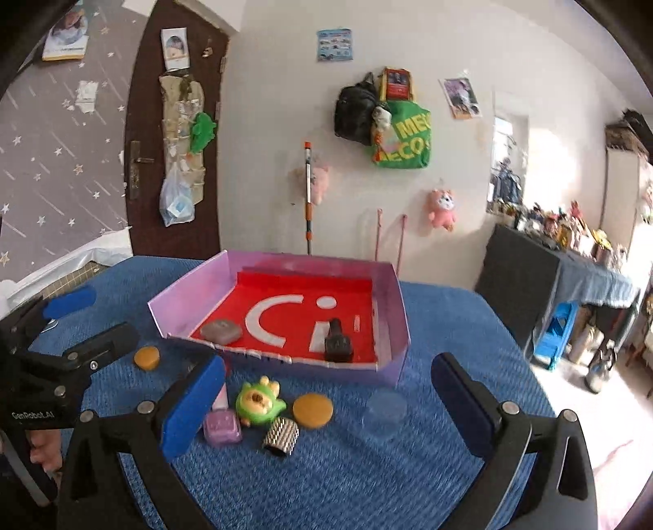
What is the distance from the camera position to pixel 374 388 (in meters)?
0.26

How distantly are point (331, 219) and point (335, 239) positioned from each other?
0.13 m

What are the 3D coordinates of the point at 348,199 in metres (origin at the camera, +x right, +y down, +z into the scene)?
(0.126, -0.497, 1.416)

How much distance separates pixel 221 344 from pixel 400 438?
0.24 meters

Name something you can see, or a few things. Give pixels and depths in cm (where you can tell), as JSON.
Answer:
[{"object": "black bottle", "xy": [338, 347], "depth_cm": 29.4}, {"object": "dark table", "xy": [531, 277], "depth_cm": 93.7}, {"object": "grey case", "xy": [220, 329], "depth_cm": 30.7}, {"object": "blue stool", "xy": [557, 332]}, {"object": "purple nail polish", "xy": [223, 426], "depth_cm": 18.5}, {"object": "pink-walled tray", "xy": [390, 300]}]

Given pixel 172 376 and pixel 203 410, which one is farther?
pixel 172 376

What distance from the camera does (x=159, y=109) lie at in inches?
29.26

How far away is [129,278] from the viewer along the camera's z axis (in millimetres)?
477

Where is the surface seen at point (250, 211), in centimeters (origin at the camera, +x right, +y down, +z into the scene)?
(-49.2, -46.5, 151.8)

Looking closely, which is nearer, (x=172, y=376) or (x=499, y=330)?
(x=172, y=376)

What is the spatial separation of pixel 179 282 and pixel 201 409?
306 mm

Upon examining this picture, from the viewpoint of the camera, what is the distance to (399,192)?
1359 millimetres

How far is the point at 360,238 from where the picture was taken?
1.51 metres

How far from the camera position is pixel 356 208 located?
143.4cm

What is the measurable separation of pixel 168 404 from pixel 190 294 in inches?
13.17

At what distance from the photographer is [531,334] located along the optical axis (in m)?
0.90

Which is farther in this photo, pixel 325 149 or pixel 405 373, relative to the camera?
pixel 325 149

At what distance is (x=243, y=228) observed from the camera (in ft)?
5.16
